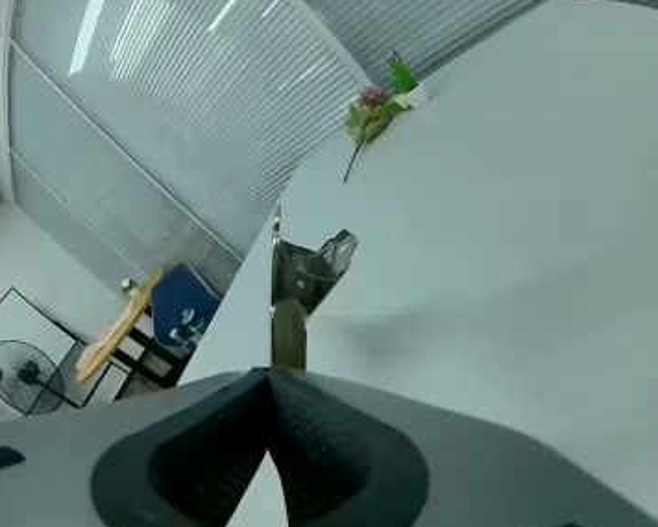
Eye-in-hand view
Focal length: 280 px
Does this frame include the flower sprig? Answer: yes
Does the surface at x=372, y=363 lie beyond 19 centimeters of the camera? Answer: yes
